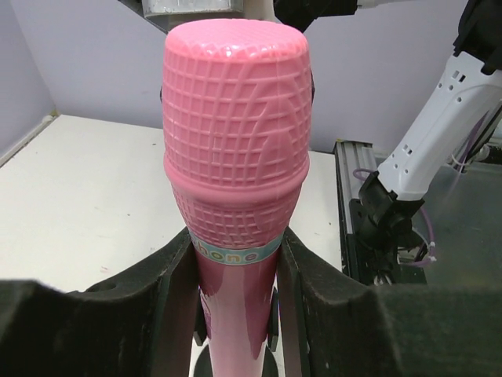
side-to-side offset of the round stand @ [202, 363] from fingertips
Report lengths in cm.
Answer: The TCP must translate sideways to align with the round stand, by 5.9 centimeters left.
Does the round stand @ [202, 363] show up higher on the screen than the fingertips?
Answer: No.
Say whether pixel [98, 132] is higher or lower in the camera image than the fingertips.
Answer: In the camera image, pixel [98, 132] appears higher than the fingertips.
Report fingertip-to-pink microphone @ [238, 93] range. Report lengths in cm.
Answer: The gap between the jaw tips and the pink microphone is about 9.1 centimeters.
